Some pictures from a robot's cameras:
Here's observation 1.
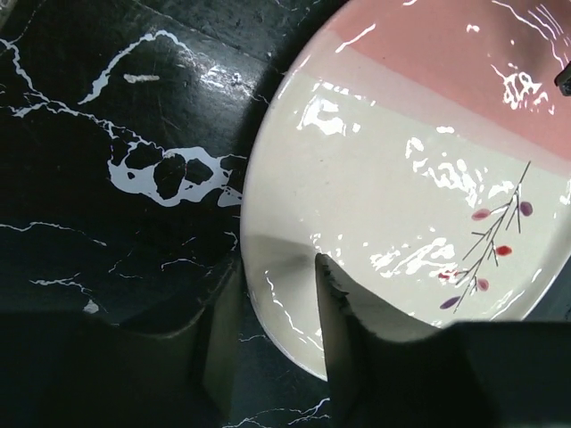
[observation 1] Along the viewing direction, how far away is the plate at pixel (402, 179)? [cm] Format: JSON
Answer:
{"estimate_cm": 15.8}
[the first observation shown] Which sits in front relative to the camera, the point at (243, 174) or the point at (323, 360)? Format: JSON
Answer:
{"estimate": "point at (243, 174)"}
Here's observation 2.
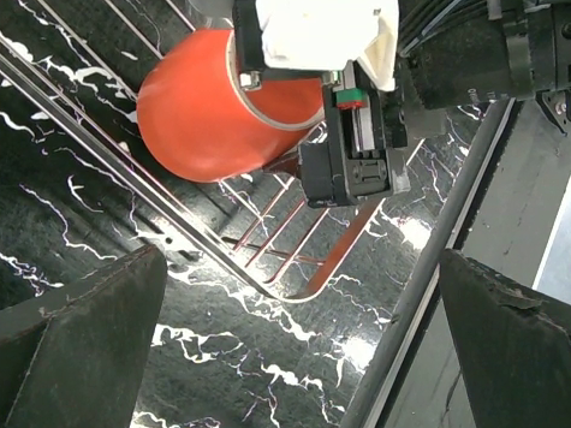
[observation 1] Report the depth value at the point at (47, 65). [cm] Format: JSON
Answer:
{"estimate_cm": 11.0}
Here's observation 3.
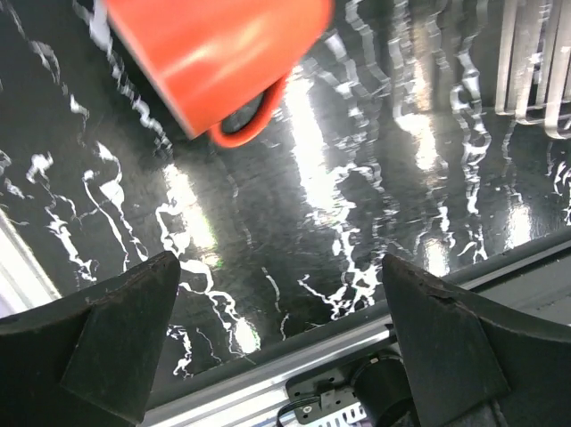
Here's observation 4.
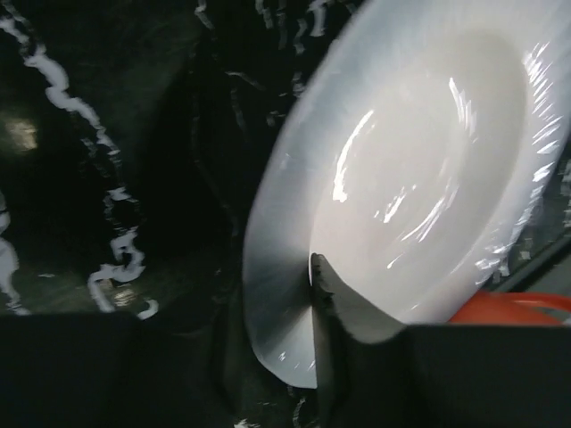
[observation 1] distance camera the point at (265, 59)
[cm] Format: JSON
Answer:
{"estimate_cm": 13.1}
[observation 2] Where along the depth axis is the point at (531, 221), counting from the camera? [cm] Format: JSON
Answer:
{"estimate_cm": 51.2}
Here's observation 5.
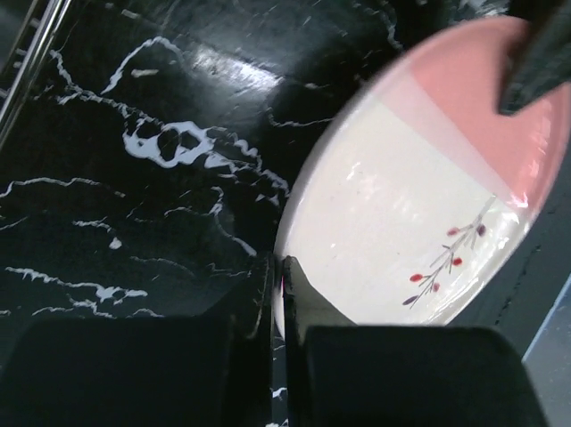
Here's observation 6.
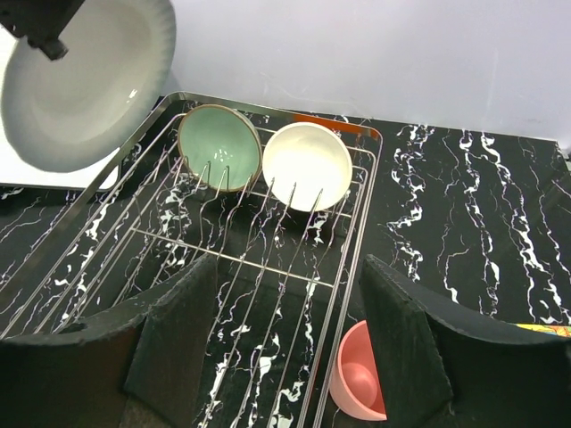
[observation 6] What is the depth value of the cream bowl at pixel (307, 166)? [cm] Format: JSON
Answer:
{"estimate_cm": 45.9}
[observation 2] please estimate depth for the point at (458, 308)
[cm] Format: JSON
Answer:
{"estimate_cm": 13.8}
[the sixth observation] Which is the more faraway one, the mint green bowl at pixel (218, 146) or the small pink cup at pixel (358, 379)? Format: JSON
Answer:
{"estimate": "mint green bowl"}
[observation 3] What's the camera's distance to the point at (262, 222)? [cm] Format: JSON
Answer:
{"estimate_cm": 29.3}
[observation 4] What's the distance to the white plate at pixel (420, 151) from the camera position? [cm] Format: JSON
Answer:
{"estimate_cm": 18.2}
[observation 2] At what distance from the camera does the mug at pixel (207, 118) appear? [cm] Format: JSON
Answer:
{"estimate_cm": 23.3}
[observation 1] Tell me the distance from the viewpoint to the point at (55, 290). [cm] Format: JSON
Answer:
{"estimate_cm": 13.2}
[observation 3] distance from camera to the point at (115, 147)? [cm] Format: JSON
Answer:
{"estimate_cm": 24.2}
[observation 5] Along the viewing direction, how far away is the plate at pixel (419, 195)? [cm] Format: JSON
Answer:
{"estimate_cm": 17.5}
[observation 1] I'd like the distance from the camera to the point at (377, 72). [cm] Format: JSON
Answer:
{"estimate_cm": 13.9}
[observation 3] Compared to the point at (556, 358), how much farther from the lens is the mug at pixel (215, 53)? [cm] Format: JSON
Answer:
{"estimate_cm": 10.5}
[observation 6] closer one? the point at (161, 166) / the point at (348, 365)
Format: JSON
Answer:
{"estimate": "point at (348, 365)"}
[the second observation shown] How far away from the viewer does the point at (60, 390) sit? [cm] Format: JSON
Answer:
{"estimate_cm": 9.0}
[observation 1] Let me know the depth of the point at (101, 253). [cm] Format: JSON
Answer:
{"estimate_cm": 13.3}
